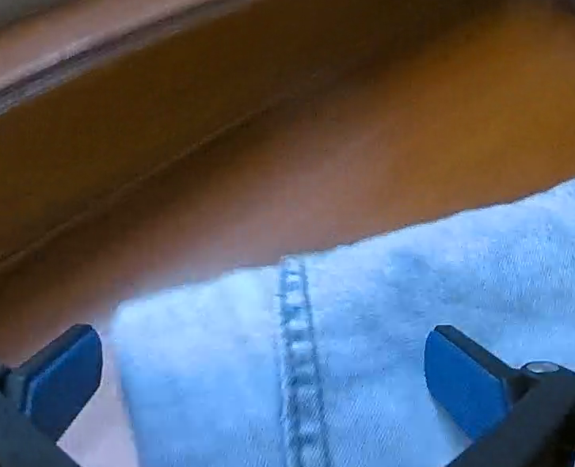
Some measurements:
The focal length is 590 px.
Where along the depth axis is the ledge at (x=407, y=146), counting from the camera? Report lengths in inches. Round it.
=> It's about 14 inches away.
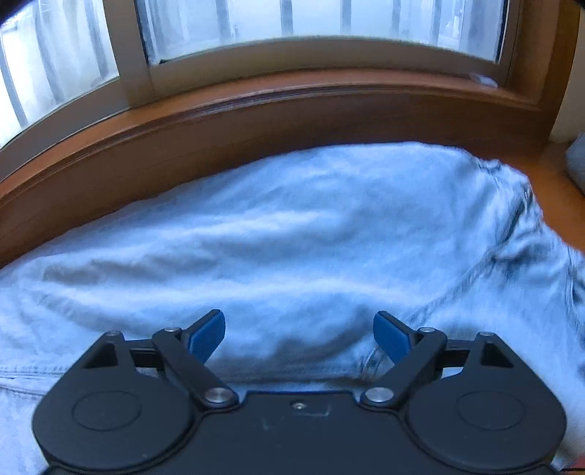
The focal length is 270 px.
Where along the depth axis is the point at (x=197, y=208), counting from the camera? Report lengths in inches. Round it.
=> It's about 10 inches away.
